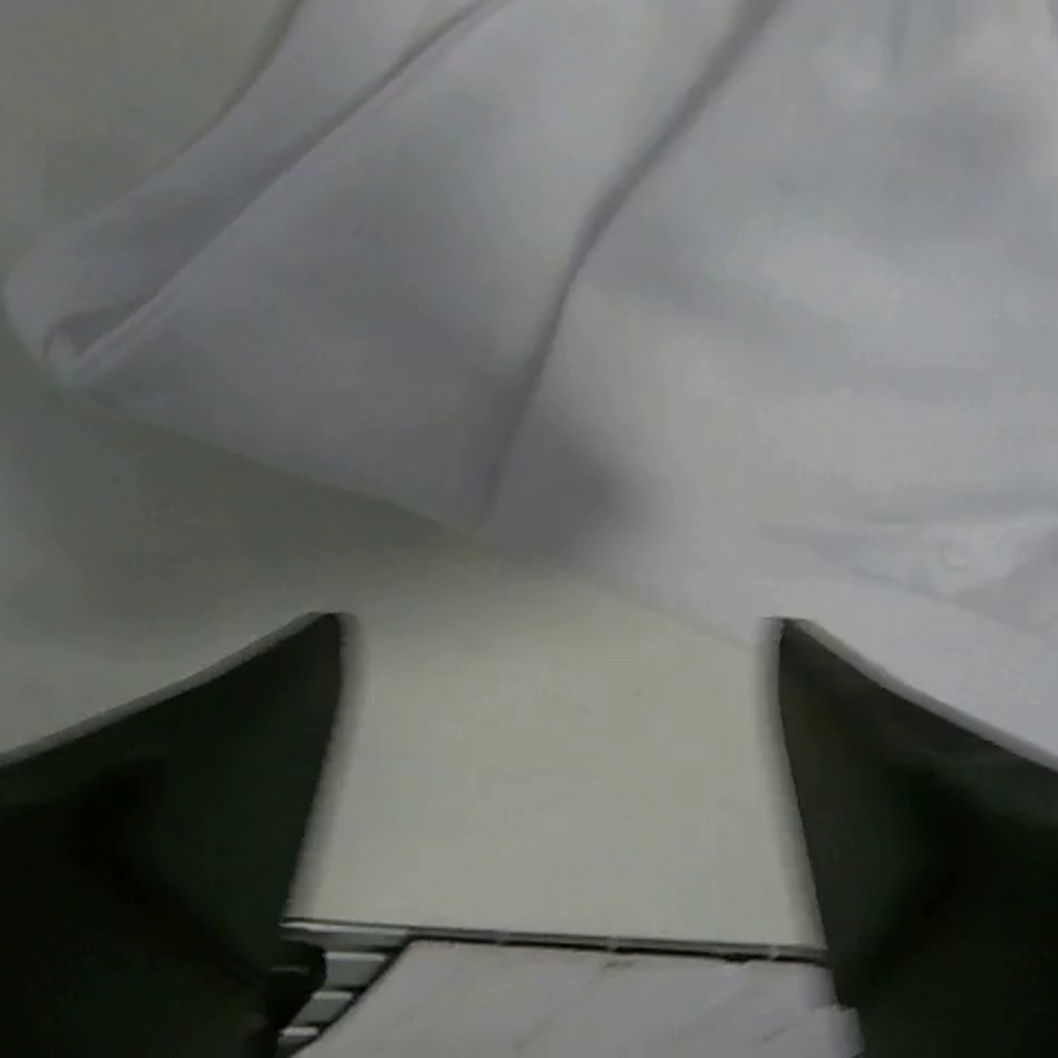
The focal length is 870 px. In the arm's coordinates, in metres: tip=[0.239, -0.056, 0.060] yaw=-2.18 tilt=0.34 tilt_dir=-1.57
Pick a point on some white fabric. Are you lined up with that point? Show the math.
White fabric: at (880, 320)
Spot straight below the gripper: (501, 476)
Error right in the image ≈ 0.083 m
Error up in the image ≈ 0.026 m
Image right, in the arm's axes = (cos(yaw), sin(yaw)) = (cos(-2.18), sin(-2.18)) = (-0.572, -0.820)
Image up, in the arm's axes = (-sin(yaw), cos(yaw)) = (0.820, -0.572)
Move = error right · image right + error up · image up = 0.083 · (-0.572, -0.820) + 0.026 · (0.820, -0.572) = (-0.026, -0.083) m
Target = tip + move = (0.239, -0.056) + (-0.026, -0.083) = (0.213, -0.139) m
Distance to move = √((-0.026)² + (-0.083)²) = 0.087 m
Lined up (within 0.02 m)? 0.087 ≥ 0.02, so no
